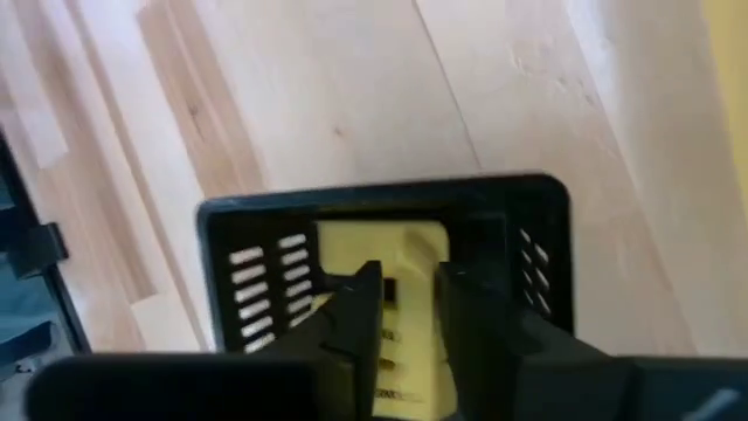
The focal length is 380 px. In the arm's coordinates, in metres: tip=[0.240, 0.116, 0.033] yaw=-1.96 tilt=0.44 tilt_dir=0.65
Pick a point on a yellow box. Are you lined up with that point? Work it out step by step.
Yellow box: at (402, 306)
Spot straight below the gripper: (412, 276)
Error right in the image ≈ -0.003 m
Error up in the image ≈ -0.010 m
Image right, in the arm's axes = (cos(yaw), sin(yaw)) = (cos(-1.96), sin(-1.96)) = (-0.379, -0.925)
Image up, in the arm's axes = (-sin(yaw), cos(yaw)) = (0.925, -0.379)
Move = error right × image right + error up × image up = -0.003 × (-0.379, -0.925) + (-0.010) × (0.925, -0.379) = (-0.008, 0.007) m
Goal = tip + move = (0.240, 0.116) + (-0.008, 0.007) = (0.232, 0.123) m
Length of the move = √((-0.008)² + 0.007²) = 0.011 m
Lined up (within 0.02 m)? 0.011 < 0.02, so yes
